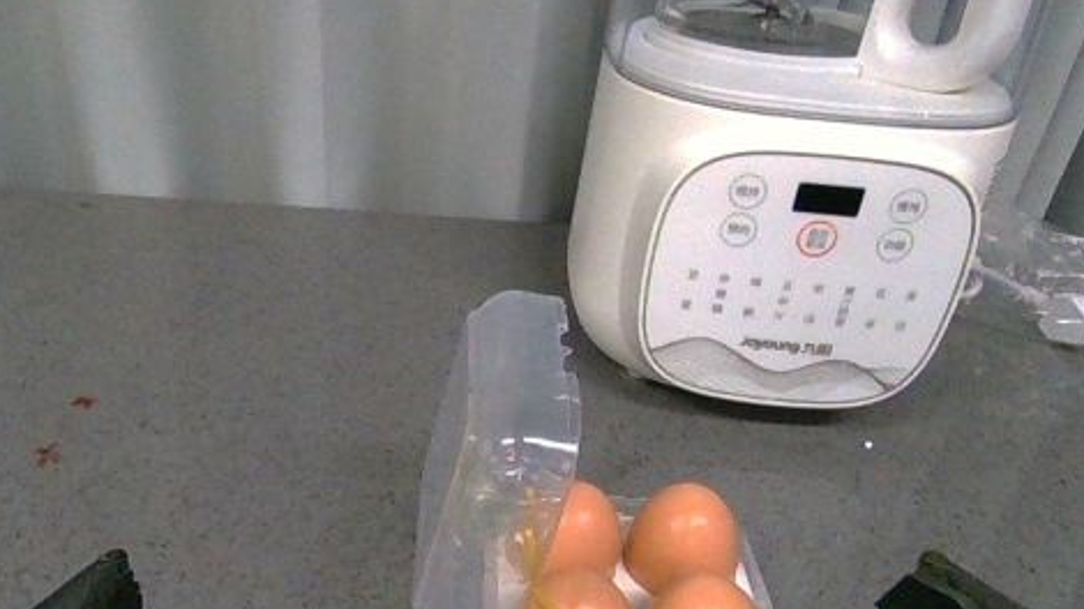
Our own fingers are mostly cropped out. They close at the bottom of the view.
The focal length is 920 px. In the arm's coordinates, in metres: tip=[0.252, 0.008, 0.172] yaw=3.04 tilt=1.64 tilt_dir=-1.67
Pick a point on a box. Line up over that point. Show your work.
Box: at (506, 437)
Where the gripper would land: below the image
Offset right in the image ≈ 0.012 m
Offset up in the image ≈ 0.126 m
Image right, in the arm's axes = (cos(yaw), sin(yaw)) = (cos(3.04), sin(3.04)) = (-0.995, 0.101)
Image up, in the arm's axes = (-sin(yaw), cos(yaw)) = (-0.101, -0.995)
Move = offset right × image right + offset up × image up = 0.012 × (-0.995, 0.101) + 0.126 × (-0.101, -0.995) = (-0.025, -0.124) m
New position = tip + move = (0.252, 0.008) + (-0.025, -0.124) = (0.227, -0.116) m
Length of the move = √((-0.025)² + (-0.124)²) = 0.126 m
Lined up before moving (within 0.02 m)? 0.126 ≥ 0.02, so no
